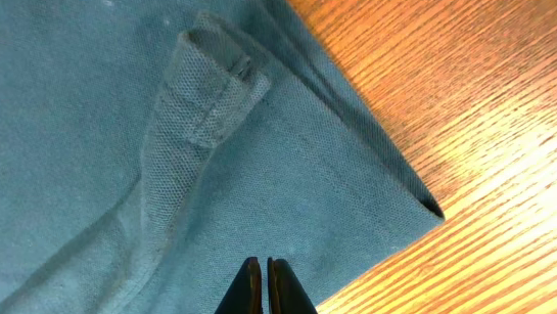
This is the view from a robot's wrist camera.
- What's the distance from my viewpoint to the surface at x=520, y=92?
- The camera is 0.144 m from the surface at x=520, y=92.
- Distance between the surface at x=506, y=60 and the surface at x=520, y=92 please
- Around 0.016 m.
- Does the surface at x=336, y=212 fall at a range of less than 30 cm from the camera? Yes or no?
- yes
